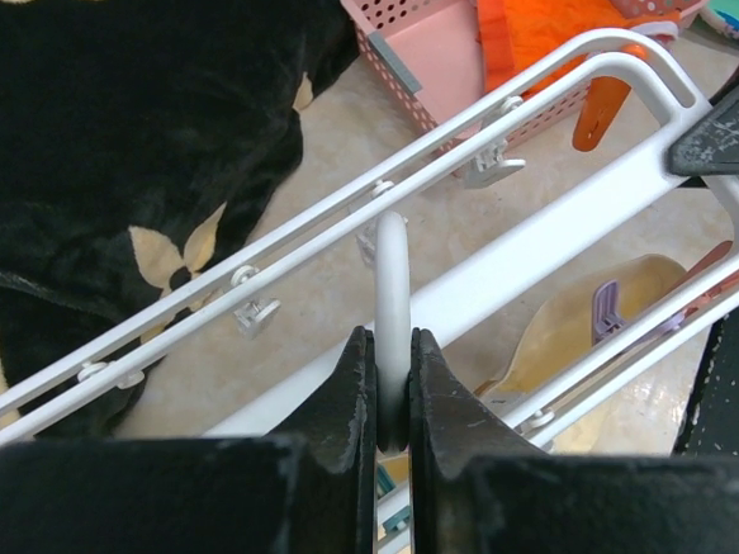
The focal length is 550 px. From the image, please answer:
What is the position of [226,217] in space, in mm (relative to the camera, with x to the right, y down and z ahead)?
(-126, -53, 489)

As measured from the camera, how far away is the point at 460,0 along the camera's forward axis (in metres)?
0.61

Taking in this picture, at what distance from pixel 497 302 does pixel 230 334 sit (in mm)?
337

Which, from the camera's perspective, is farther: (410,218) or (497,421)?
(410,218)

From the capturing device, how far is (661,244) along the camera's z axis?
49.1 centimetres

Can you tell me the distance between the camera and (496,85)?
0.54 meters

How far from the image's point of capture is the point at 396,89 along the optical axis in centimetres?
55.4

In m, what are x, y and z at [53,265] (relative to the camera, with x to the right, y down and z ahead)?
(-0.197, -0.007, 0.350)

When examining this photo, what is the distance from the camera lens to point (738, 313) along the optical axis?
0.46 m

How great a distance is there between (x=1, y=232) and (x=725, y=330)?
546 millimetres

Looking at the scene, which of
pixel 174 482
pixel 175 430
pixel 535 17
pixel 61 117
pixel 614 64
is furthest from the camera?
pixel 535 17

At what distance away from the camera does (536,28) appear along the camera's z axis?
557 mm

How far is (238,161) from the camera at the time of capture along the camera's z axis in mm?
464

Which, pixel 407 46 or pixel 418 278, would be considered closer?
pixel 418 278

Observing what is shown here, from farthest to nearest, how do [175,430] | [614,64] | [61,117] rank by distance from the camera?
1. [175,430]
2. [61,117]
3. [614,64]

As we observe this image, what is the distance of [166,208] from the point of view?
40.6 cm

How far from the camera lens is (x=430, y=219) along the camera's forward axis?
521 millimetres

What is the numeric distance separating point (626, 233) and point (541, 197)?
0.280 feet

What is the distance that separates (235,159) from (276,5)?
134 mm

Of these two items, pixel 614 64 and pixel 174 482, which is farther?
pixel 614 64

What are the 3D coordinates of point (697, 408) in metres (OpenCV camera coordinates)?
(0.271, 0.109, 0.437)

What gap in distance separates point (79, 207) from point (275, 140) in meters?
0.19

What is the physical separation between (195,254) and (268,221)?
0.09 m
